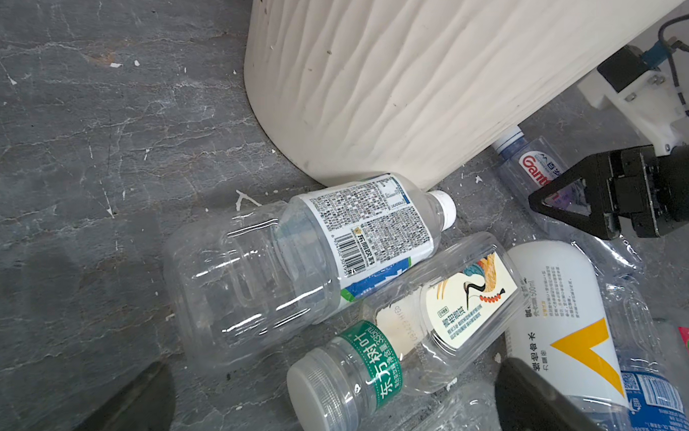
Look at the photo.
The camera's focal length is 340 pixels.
**I need the actual distance from point (436, 34) to point (588, 322), not the on-screen one.
(a) 32.8 in (b) 16.2 in (c) 4.0 in (d) 8.0 in**
d

**How far away from the viewer does point (254, 104) sit?
(a) 4.9 in (b) 2.3 in (c) 10.6 in**
c

**What's the camera depth reading for point (531, 189)?
(a) 14.4 in (b) 28.5 in**
a

